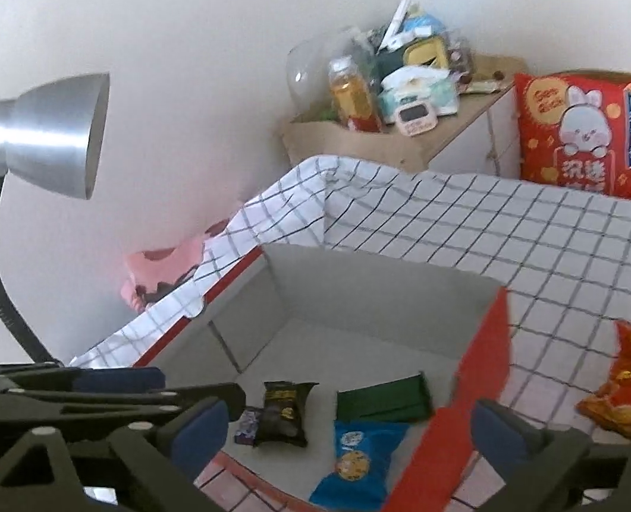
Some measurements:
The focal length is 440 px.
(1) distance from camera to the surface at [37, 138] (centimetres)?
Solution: about 35.6 cm
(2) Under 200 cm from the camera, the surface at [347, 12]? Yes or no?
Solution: yes
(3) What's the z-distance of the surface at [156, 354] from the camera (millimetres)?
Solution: about 397 mm
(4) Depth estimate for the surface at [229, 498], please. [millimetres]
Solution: about 361 mm
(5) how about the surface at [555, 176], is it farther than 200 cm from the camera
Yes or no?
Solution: no
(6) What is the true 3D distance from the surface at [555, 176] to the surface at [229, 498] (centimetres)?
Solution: about 101.2 cm
